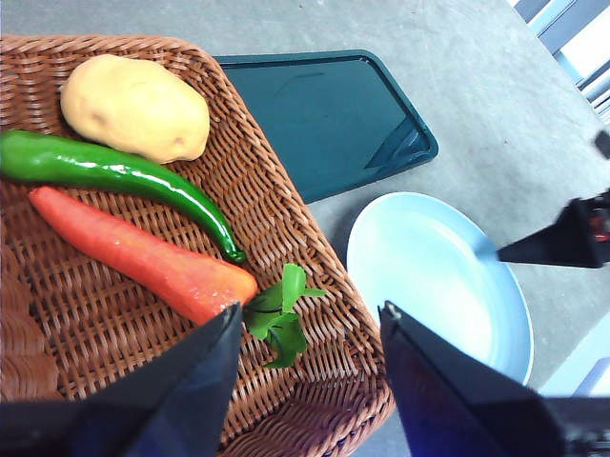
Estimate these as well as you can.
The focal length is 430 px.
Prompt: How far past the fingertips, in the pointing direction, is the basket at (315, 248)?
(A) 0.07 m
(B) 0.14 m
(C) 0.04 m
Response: (B) 0.14 m

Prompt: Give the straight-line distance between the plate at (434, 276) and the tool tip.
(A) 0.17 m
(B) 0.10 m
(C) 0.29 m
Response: (C) 0.29 m

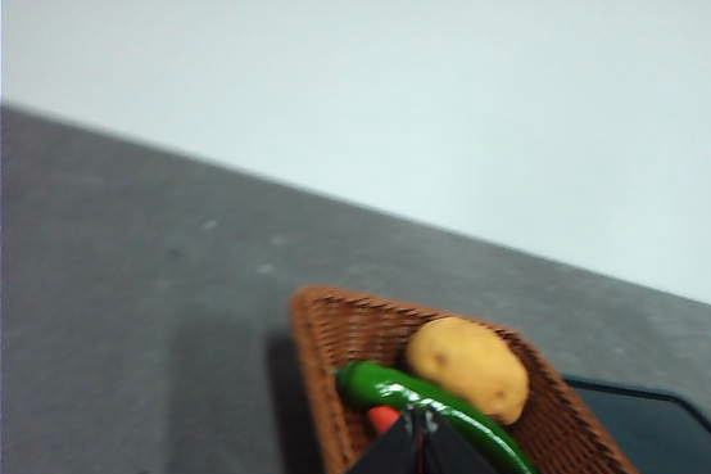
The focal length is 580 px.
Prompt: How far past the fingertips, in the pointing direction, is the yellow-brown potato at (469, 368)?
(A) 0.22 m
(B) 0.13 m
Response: (A) 0.22 m

